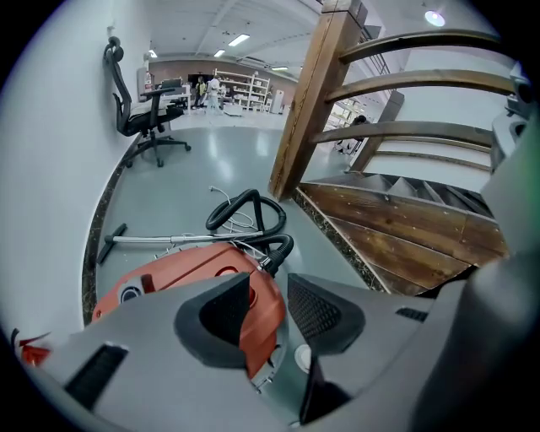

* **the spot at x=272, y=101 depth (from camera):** 4724 mm.
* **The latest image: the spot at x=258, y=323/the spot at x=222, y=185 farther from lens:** The spot at x=222, y=185.
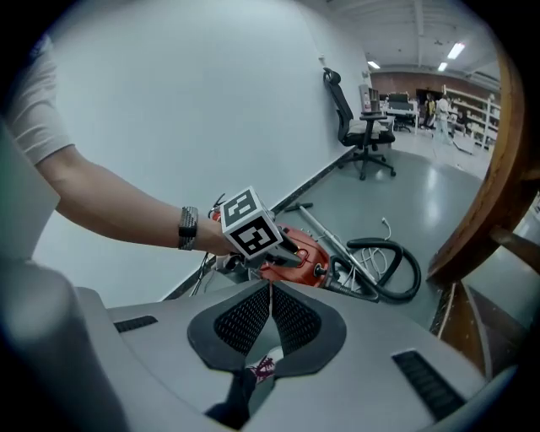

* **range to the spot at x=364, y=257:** 651 mm.
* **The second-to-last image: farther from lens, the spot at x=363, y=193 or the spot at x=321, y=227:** The spot at x=321, y=227.
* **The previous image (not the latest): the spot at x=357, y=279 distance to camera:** 636 mm.
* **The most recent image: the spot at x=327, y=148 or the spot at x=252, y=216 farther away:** The spot at x=327, y=148.
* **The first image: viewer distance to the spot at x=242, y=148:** 1494 mm.
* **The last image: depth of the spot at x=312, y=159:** 1206 mm.
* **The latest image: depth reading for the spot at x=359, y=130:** 953 mm.
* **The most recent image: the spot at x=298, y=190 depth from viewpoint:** 1246 mm.
